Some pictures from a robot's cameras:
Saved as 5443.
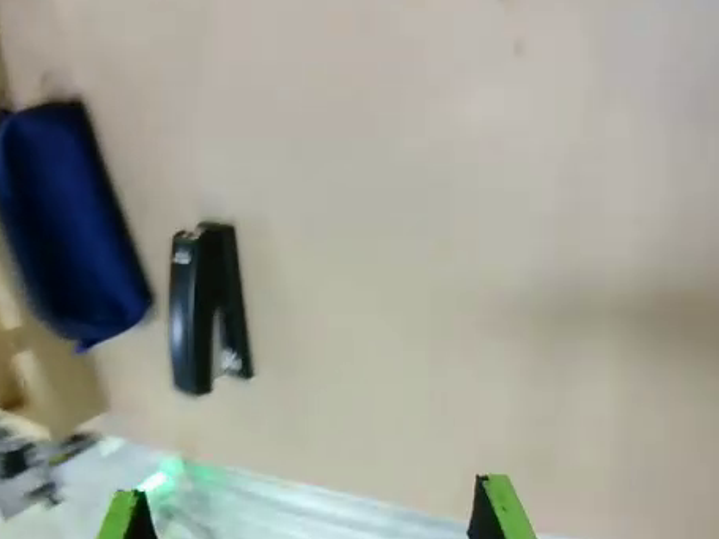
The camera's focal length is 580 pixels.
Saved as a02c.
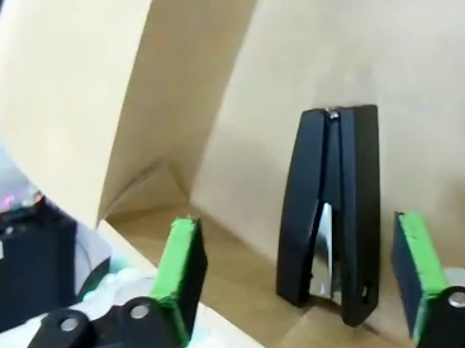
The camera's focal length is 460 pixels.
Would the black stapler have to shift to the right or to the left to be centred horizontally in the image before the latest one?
right
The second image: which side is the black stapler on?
right
